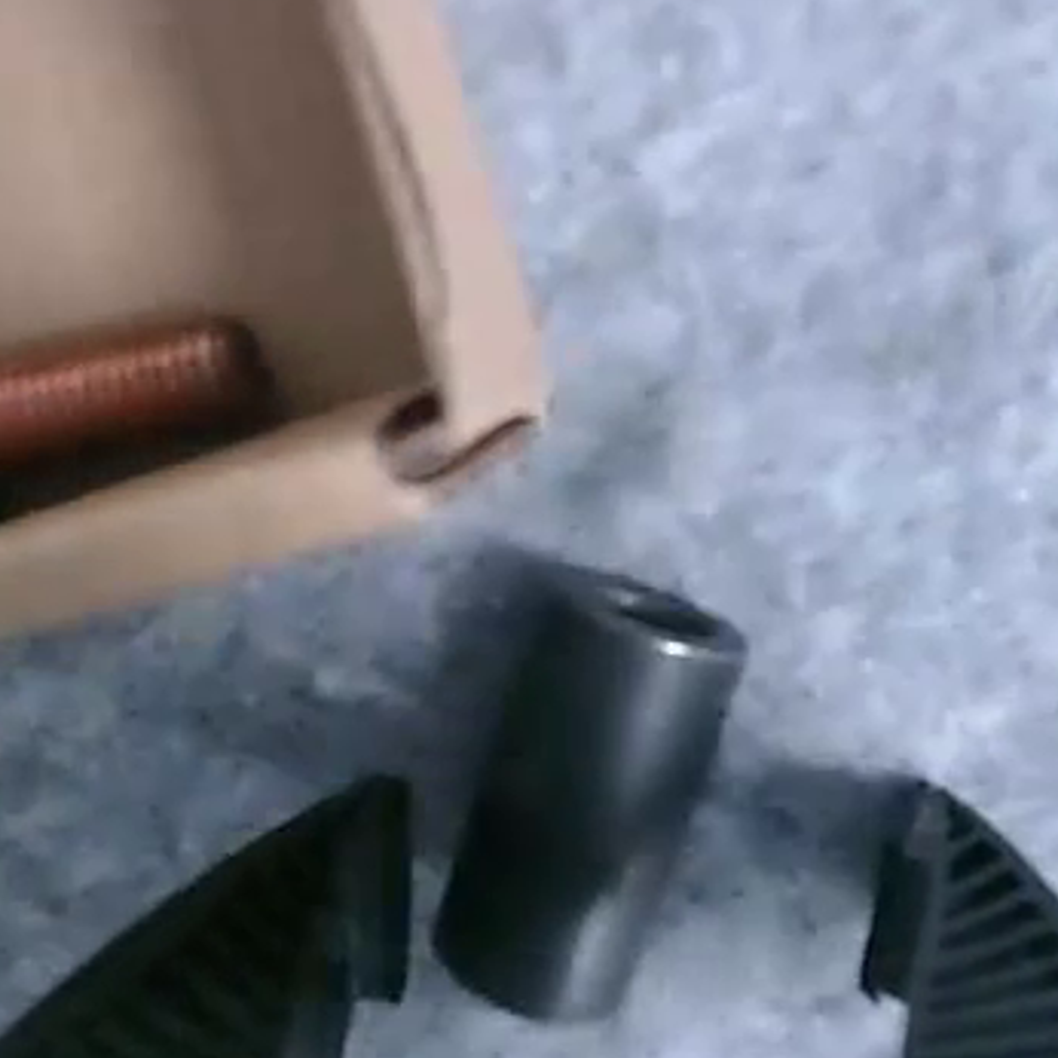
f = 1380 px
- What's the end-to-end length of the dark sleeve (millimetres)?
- about 38mm
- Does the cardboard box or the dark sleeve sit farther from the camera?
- the dark sleeve
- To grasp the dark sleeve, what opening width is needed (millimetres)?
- about 18mm
